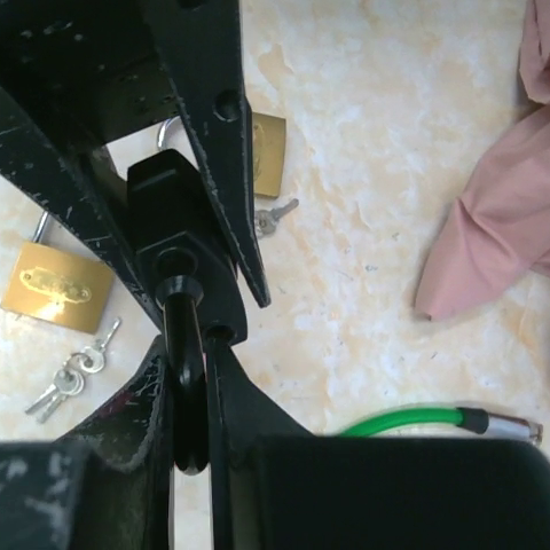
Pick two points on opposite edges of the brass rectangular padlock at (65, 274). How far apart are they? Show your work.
True size ~ 6.7 cm
Edge pixels: (17, 258), (109, 290)
Apparent size = sqrt((109 - 17)**2 + (290 - 258)**2) = 97 px
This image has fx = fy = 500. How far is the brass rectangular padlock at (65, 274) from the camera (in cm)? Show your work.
Distance = focal length * true size / apparent size = 500 * 6.7 / 97 = 34.5 cm
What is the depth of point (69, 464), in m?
0.03
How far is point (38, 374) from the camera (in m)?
0.35
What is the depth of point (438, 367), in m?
0.42
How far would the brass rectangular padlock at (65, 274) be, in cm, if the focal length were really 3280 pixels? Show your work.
Distance = focal length * true size / apparent size = 3280 * 6.7 / 97 = 226.6 cm
